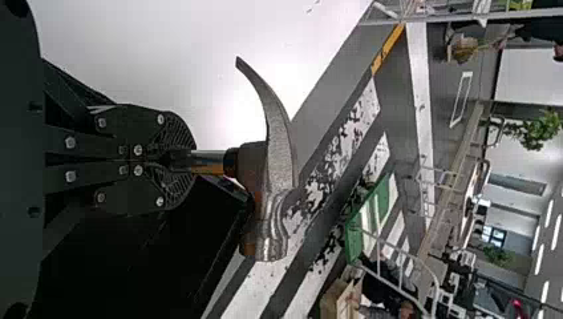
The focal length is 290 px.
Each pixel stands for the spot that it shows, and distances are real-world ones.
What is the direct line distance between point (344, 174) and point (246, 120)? 2.12 meters
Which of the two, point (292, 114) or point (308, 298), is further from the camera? point (308, 298)
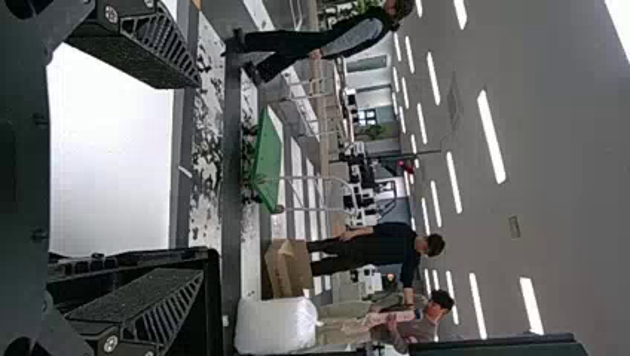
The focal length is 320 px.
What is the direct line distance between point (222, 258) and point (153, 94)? 1.88 meters
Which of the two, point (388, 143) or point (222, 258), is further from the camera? point (388, 143)
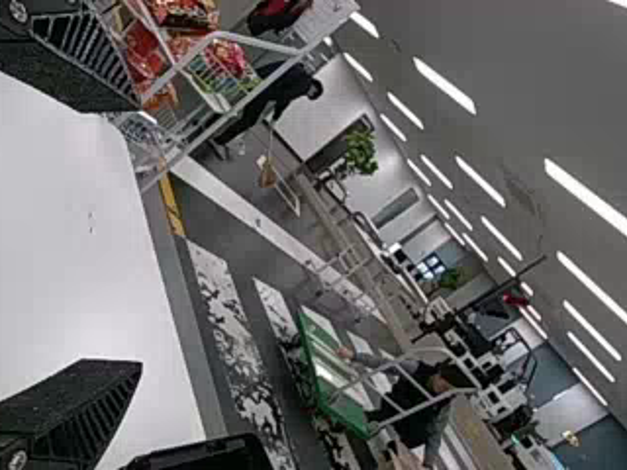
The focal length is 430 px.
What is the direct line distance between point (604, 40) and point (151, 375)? 3.14 meters
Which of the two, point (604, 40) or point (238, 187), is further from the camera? point (238, 187)
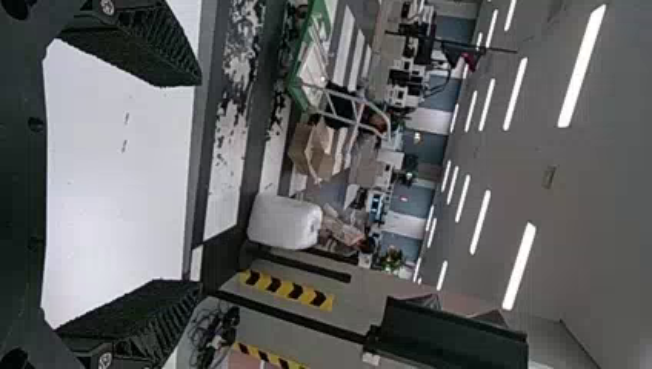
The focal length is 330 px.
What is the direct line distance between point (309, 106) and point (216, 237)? 1.38 meters
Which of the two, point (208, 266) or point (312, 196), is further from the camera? point (312, 196)
